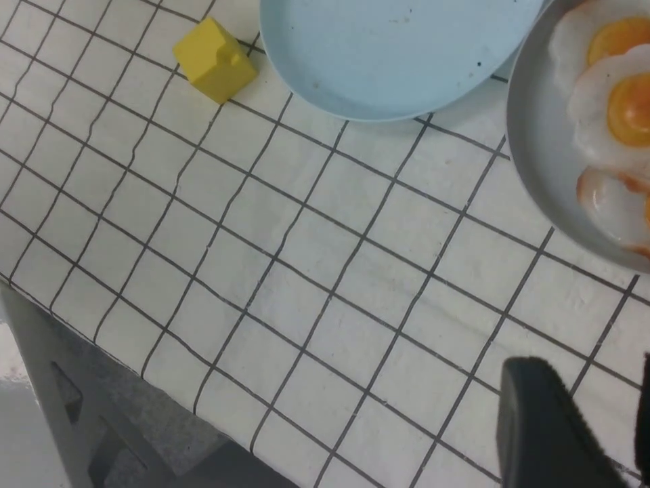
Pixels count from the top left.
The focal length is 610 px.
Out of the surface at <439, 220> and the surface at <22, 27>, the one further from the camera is the surface at <22, 27>.
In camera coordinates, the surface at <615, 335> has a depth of 31.2 cm.
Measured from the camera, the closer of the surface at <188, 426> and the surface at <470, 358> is the surface at <470, 358>.
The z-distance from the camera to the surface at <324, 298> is 38.1 cm.
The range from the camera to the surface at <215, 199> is 42.7 cm.
